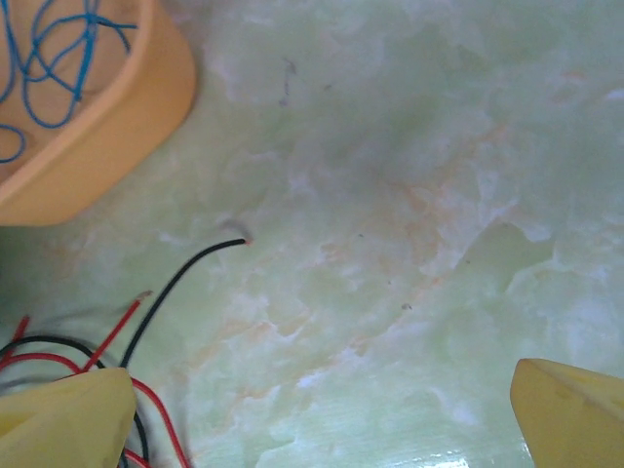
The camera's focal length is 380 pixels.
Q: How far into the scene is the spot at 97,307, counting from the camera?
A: 21.6 cm
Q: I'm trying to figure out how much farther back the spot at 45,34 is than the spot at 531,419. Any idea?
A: 14.6 cm
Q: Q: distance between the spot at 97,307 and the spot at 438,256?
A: 19.0 cm
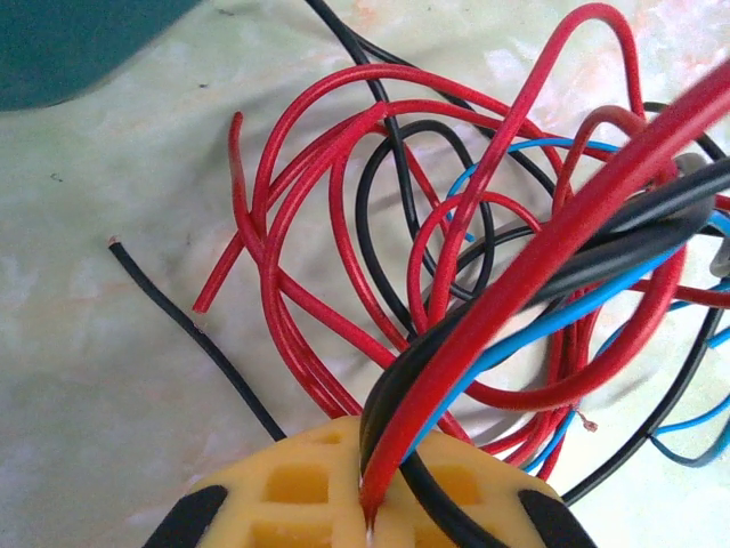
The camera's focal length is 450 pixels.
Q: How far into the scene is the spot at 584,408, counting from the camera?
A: 14.7 cm
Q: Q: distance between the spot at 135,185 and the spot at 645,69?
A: 20.2 cm
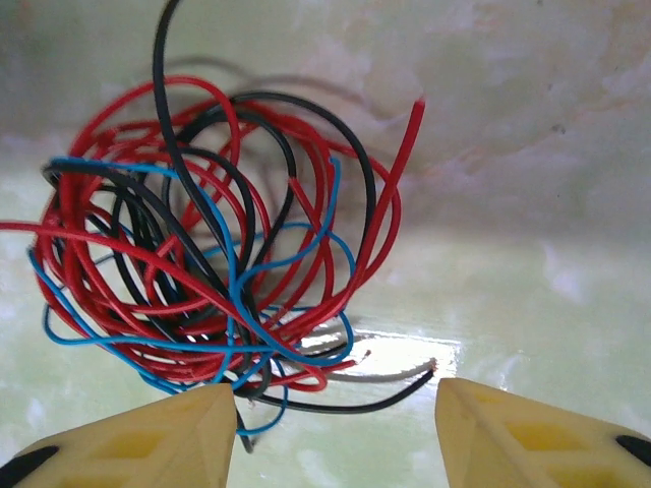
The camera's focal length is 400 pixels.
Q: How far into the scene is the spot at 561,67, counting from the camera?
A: 13.4 cm
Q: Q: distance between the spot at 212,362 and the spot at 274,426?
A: 5.9 cm
